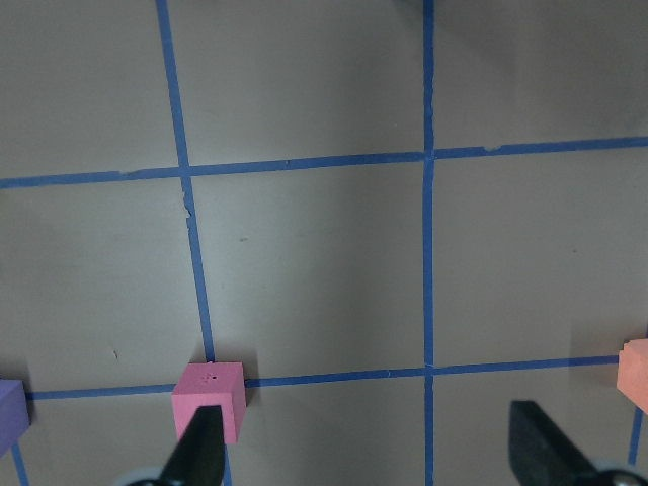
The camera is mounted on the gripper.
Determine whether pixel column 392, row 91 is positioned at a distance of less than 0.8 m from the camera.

yes

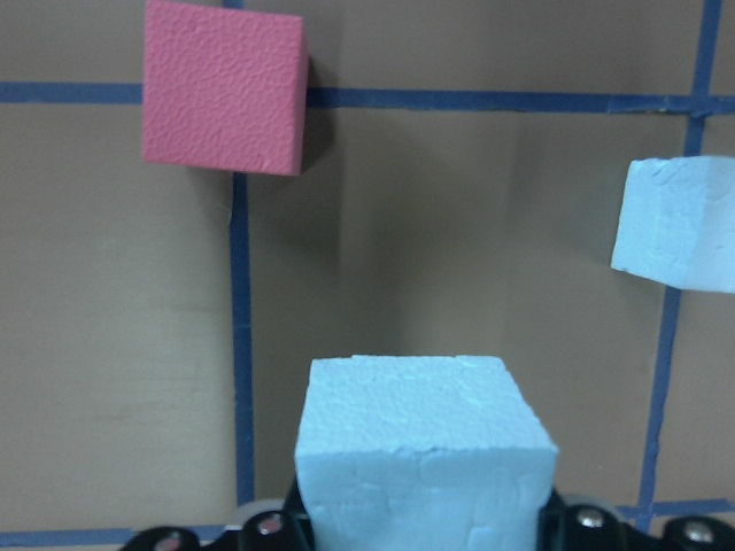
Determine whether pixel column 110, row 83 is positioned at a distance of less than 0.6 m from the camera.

yes

